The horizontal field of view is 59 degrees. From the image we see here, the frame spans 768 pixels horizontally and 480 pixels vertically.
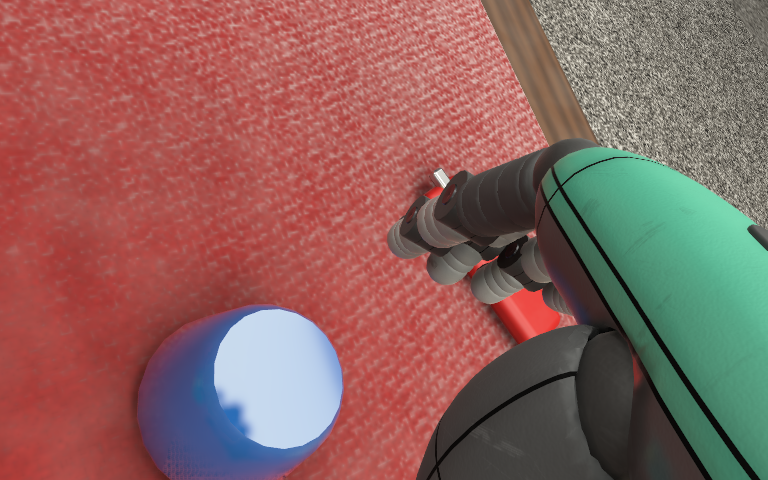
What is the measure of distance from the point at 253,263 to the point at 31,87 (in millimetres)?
155

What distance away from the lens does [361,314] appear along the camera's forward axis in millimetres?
432

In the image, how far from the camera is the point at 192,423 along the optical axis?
0.295 meters

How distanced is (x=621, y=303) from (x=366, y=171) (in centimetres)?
39.2

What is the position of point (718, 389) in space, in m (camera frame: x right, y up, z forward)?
(0.039, -0.017, 0.079)

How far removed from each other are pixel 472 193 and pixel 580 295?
0.065 m

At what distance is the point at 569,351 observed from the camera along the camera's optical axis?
0.321ft

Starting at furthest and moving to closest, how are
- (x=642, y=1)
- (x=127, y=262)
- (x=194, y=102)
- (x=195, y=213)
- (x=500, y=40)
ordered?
(x=642, y=1), (x=500, y=40), (x=194, y=102), (x=195, y=213), (x=127, y=262)

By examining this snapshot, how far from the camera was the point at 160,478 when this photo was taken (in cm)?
32.8

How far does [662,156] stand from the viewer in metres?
2.533

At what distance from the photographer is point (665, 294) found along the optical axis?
92mm

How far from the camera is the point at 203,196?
40.1cm

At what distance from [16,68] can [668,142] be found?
8.532 feet

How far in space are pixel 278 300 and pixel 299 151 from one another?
0.360 feet

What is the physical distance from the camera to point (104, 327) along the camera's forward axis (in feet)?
1.119

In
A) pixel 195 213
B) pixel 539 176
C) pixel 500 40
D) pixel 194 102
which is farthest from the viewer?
pixel 500 40

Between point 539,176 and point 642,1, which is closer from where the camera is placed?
point 539,176

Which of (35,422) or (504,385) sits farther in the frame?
(35,422)

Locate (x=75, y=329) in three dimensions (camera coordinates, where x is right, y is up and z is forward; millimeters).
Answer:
(-153, -44, 333)

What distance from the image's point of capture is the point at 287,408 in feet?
0.993

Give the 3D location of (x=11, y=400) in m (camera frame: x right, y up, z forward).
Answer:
(-0.169, -0.073, 0.306)

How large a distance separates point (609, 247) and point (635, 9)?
3153mm

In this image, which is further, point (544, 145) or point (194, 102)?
point (544, 145)
